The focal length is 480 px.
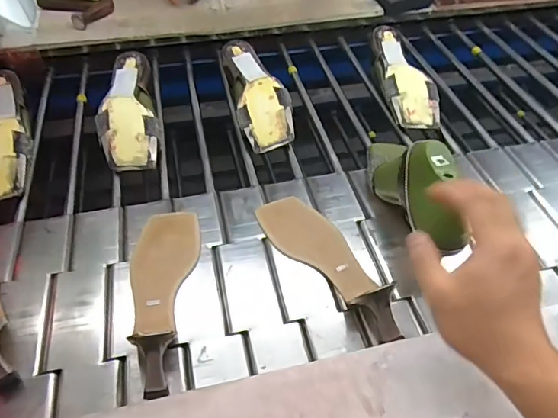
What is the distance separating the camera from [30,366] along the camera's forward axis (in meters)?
0.491

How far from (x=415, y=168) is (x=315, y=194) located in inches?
6.49

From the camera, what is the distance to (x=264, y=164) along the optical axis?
1.016 meters

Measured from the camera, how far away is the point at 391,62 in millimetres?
810

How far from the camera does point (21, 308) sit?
530mm

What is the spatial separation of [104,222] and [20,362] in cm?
19.5

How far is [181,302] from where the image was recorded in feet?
1.768

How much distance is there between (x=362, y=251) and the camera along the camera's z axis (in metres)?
0.594

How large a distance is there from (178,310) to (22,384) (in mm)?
168

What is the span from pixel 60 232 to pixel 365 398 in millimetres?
427

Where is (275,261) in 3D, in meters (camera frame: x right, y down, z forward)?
(-0.004, 0.064, 0.584)

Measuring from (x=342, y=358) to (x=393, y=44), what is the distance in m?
0.607

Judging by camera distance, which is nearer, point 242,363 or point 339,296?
point 242,363

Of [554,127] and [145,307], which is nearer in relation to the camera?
[145,307]

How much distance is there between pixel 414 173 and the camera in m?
0.543

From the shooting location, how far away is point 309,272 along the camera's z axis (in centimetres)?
57.1

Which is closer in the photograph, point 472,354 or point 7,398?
point 472,354

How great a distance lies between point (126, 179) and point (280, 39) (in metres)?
0.436

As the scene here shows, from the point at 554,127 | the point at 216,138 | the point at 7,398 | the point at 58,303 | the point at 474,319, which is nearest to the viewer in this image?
the point at 474,319

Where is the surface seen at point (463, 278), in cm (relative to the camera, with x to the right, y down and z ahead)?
(13.4, 5.0, 34.7)

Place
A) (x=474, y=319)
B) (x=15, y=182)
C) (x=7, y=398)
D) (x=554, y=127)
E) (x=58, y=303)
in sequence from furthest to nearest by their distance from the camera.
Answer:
(x=554, y=127) > (x=15, y=182) > (x=58, y=303) > (x=7, y=398) > (x=474, y=319)

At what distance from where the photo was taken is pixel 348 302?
53.1 centimetres

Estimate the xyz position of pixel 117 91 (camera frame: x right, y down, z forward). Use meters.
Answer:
(-0.247, -0.178, 0.726)
